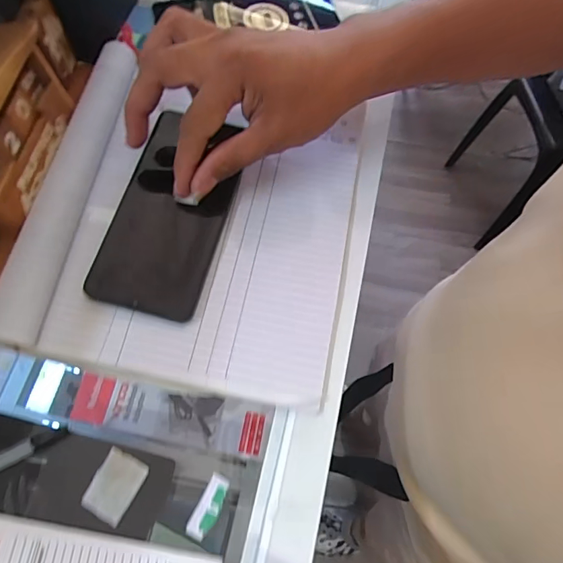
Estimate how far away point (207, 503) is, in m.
0.252
